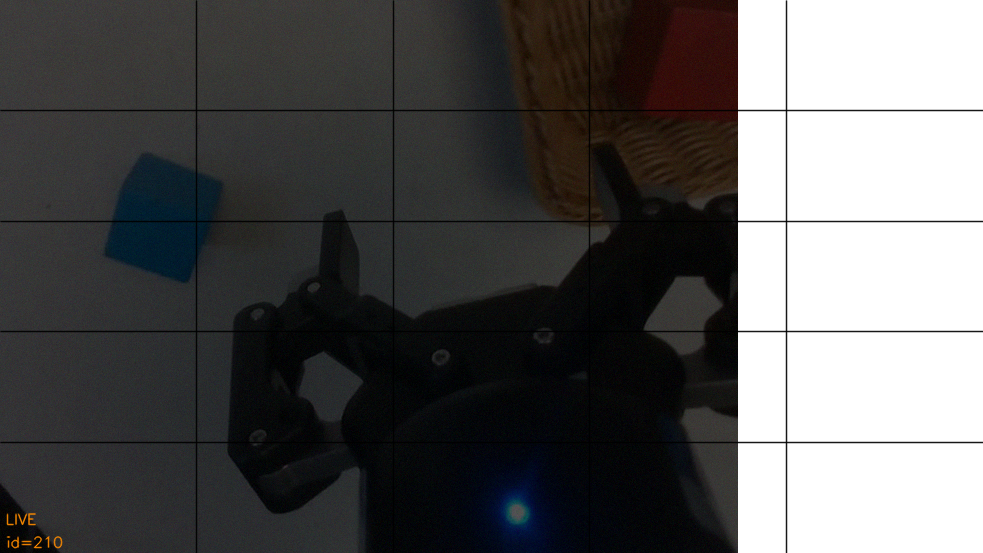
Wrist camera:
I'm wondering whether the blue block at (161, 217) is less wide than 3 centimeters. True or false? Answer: false
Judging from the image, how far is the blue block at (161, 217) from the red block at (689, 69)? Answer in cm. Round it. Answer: approx. 28 centimeters
